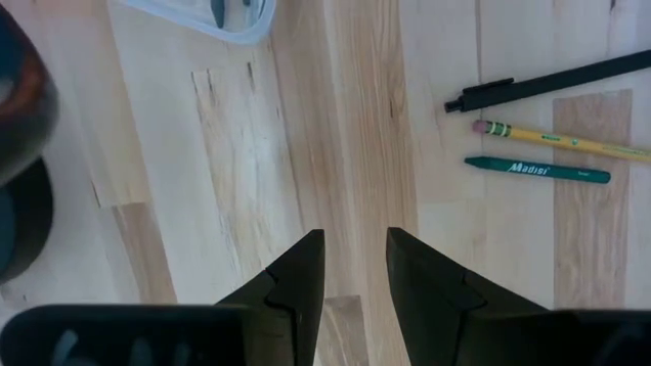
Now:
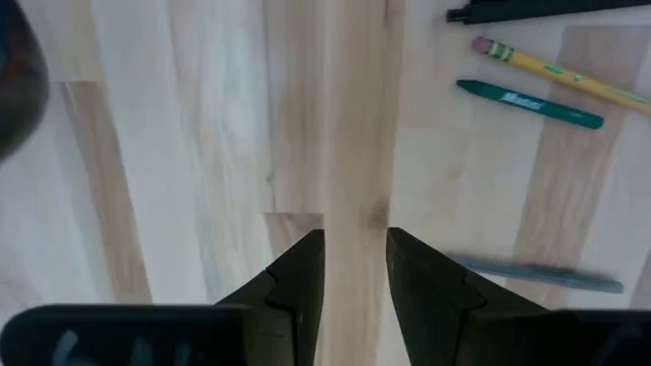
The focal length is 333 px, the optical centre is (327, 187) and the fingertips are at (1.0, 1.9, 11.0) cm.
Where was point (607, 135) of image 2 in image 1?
[618, 188]
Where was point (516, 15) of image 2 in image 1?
[506, 100]
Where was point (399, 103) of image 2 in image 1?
[416, 185]
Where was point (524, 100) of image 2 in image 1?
[531, 168]
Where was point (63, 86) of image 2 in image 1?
[115, 209]
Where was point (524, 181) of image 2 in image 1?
[548, 239]
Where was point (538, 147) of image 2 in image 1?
[554, 207]
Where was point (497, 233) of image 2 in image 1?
[535, 288]
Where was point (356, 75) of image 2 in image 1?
[373, 166]
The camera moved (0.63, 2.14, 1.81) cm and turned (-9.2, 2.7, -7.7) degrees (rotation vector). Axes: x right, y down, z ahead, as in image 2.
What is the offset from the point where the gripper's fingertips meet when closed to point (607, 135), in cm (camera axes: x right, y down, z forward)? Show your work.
Same point in image 1: (618, 188)
Lens distortion: small
Without the rotation = (618, 188) rotated by (9.2, -2.7, 7.7) degrees = (593, 172)
Parallax in y = 172 − 135 = 37 px
Pixels from centre = 172 − 187 = -15 px
Depth = (focal length × move down − pixels from centre × move ahead) / parallax = (333 × 2.14 − (-15) × 1.81) / 37 = (712.62 − (-27.15)) / 37 = 739.77 / 37 = 20.0 cm
Right of the camera ≈ 17.1 cm
Down from the camera ≈ -3.2 cm
From the fingertips = (right, down, depth) − fingertips = (17.1, -3.2, 20.0) − (1.0, 1.9, 11.0) = (16.1, -5.1, 9.0) cm
Between the fingers? no
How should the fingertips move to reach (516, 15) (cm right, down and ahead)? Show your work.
Same point in image 1: (506, 100)
Lens distortion: small
Without the rotation = (506, 100) rotated by (9.2, -2.7, 7.7) degrees = (508, 68)
Parallax in y = 68 − 15 = 53 px
Pixels from centre = 68 − 187 = -119 px
Depth = (focal length × move down − pixels from centre × move ahead) / parallax = (333 × 2.14 − (-119) × 1.81) / 53 = (712.62 − (-215.39)) / 53 = 928.01 / 53 = 17.5 cm
Right of the camera ≈ 10.1 cm
Down from the camera ≈ -9.2 cm
From the fingertips = (right, down, depth) − fingertips = (10.1, -9.2, 17.5) − (1.0, 1.9, 11.0) = (9.1, -11.1, 6.5) cm
Between the fingers? no
